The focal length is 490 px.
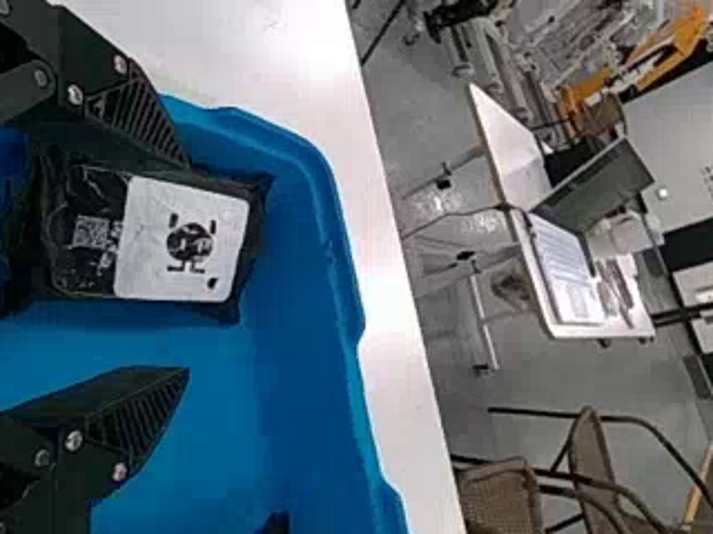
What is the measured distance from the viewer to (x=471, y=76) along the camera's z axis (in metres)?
3.53

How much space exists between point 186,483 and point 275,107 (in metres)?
0.30

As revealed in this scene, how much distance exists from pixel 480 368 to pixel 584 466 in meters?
0.64

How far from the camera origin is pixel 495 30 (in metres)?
4.21

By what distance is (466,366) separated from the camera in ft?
6.93

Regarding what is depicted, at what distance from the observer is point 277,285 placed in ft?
0.98

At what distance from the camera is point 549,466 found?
7.921 feet

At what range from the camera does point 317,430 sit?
267mm

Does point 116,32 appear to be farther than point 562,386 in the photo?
No

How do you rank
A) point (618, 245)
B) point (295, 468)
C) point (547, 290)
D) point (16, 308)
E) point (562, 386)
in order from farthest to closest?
point (562, 386), point (618, 245), point (547, 290), point (295, 468), point (16, 308)

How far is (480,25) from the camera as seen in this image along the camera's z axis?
13.272ft

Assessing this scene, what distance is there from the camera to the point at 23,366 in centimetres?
20.7

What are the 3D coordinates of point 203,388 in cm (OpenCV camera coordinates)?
(-8.5, 6.8, 26.8)

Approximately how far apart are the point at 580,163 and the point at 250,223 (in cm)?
124.9

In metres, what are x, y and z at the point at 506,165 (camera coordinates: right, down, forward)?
(0.336, -0.227, 1.085)

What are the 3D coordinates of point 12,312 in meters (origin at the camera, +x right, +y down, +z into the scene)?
(-0.143, 0.019, 0.197)

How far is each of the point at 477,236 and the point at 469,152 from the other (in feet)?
5.01

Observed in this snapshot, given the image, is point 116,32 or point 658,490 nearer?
point 116,32

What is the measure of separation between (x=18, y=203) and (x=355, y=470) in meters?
0.20

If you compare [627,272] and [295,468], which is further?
[627,272]

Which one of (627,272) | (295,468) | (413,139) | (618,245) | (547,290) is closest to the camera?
(295,468)

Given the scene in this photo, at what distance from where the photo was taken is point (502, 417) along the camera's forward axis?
7.250ft

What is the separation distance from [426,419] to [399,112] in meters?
2.28
